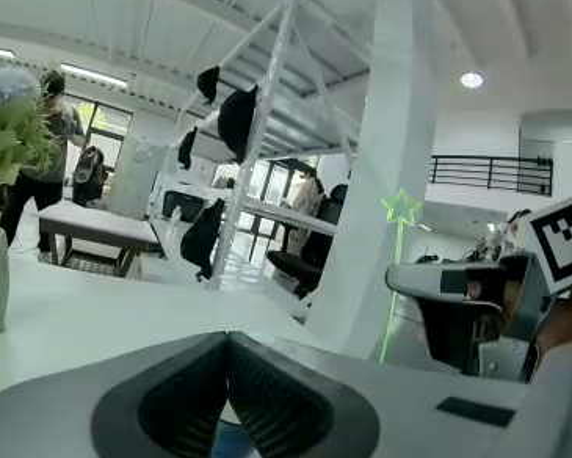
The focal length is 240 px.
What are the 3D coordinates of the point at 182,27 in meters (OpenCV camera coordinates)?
(-1.211, -2.696, 2.323)

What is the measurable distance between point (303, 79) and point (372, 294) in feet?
4.614

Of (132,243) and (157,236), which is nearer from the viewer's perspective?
(132,243)

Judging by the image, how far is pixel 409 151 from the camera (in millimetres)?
904

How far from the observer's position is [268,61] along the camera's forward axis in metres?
1.340

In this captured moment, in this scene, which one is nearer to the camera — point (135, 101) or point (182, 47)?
point (182, 47)

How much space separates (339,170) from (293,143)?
4.146m

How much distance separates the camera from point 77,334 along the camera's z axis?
231 millimetres

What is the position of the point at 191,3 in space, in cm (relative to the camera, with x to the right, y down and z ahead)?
(-78.9, -225.4, 166.1)

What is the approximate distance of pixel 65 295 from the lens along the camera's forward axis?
0.291 m

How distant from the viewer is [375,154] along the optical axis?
3.138 feet

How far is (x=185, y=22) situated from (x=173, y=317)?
3499 mm

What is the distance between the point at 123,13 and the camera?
191.0cm

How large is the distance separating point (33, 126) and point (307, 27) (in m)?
1.286

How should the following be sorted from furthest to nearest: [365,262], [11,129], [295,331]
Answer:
[365,262] > [295,331] > [11,129]

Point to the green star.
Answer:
(400, 209)

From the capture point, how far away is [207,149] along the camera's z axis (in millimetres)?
2299

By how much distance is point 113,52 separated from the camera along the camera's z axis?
8.908 feet
